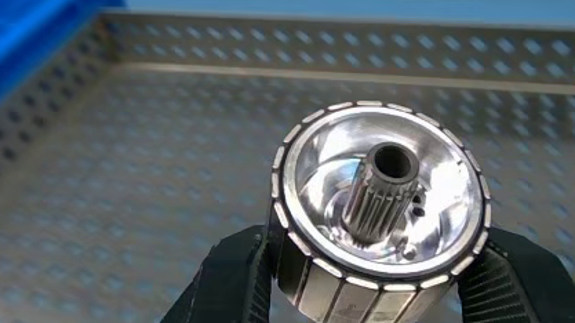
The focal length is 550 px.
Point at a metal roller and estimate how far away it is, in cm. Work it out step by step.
Position in the image: (379, 218)
Edge pixels: (269, 218), (488, 218)
Apparent size = 488 - 269 = 219 px
Real size ≈ 3.5 cm
Depth = focal length · real size / apparent size = 550 · 3.5 / 219 = 8.8 cm
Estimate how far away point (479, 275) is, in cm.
8.9
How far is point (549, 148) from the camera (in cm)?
30.2
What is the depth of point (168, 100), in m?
0.379
